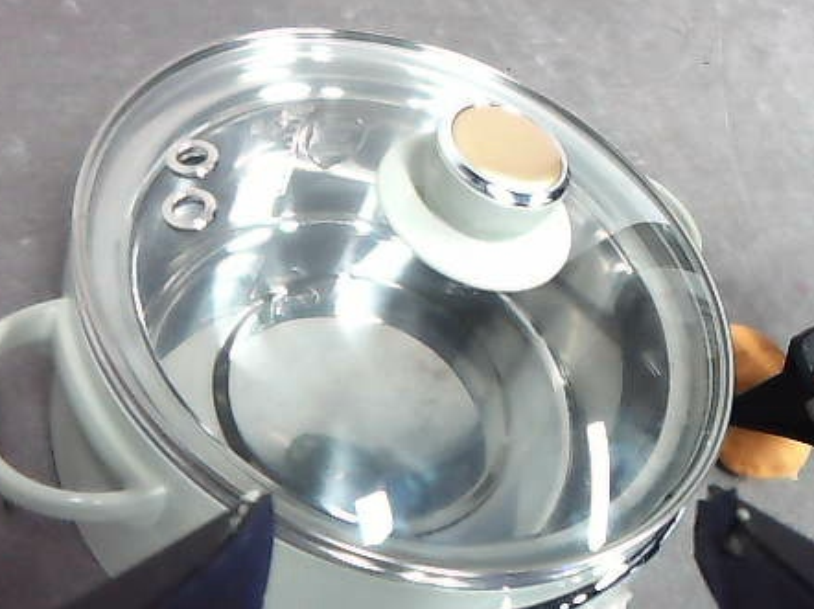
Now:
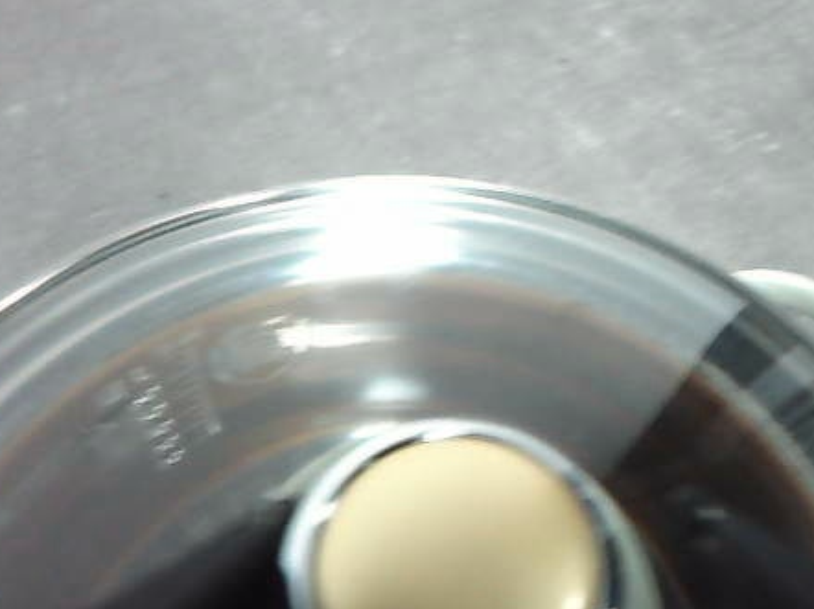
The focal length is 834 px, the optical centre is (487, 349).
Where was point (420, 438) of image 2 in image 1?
[493, 113]
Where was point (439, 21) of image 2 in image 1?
[425, 17]
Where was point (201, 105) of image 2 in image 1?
[247, 22]
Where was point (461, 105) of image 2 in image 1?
hidden
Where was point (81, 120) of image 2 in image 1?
[156, 6]
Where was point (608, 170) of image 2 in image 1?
hidden
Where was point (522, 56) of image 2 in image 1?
[481, 57]
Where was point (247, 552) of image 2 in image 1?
on the gripper
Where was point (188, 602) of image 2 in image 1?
on the gripper
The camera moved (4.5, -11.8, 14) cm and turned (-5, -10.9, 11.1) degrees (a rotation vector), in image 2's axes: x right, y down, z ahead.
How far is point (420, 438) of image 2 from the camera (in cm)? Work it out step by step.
Same point in image 1: (493, 113)
Lens distortion: small
Corrected for the turn = (493, 113) rotated by (5, 10.9, -11.1) degrees = (600, 16)
Shift in y = 16 - 438 = -422 px
Pixels from centre = 16 - 349 = -333 px
Depth = (focal length * move down - pixels from centre * move ahead) / shift = (834 * (-11.8) - (-333) * 14) / (-422) = (-9841.2 - (-4662)) / (-422) = -5179.2 / (-422) = 12.3 cm
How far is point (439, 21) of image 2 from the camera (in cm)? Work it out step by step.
Same point in image 1: (425, 17)
Lens distortion: small
Corrected for the turn = (425, 17) rotated by (5, 10.9, -11.1) degrees = (511, -65)
Shift in y = -65 - 21 = -86 px
Pixels from centre = -65 - 349 = -414 px
Depth = (focal length * move down - pixels from centre * move ahead) / shift = (834 * (-11.8) - (-414) * 14) / (-86) = (-9841.2 - (-5796)) / (-86) = -4045.2 / (-86) = 47.0 cm
